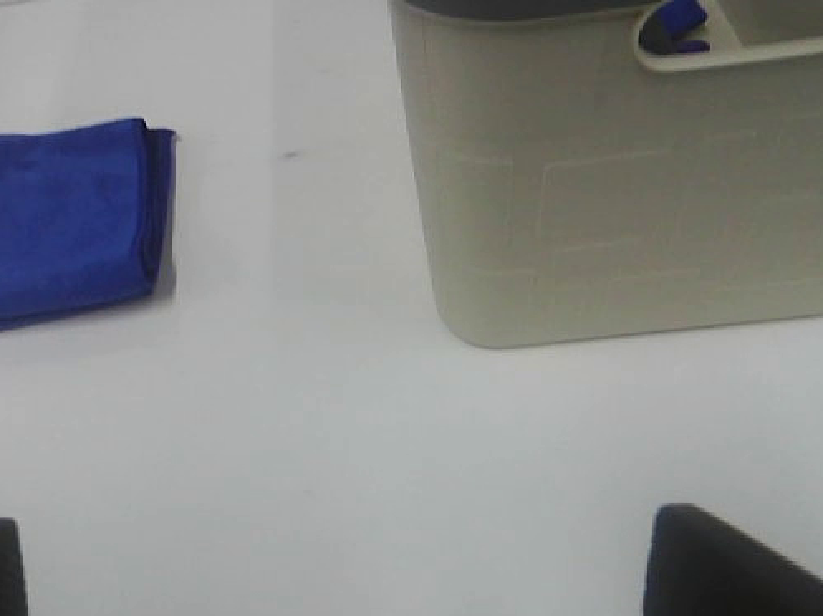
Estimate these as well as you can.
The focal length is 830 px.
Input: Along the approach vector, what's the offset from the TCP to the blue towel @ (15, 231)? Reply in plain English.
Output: The approach-axis offset between the TCP and the blue towel @ (15, 231) is 37.5cm.
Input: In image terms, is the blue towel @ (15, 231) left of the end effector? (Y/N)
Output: Y
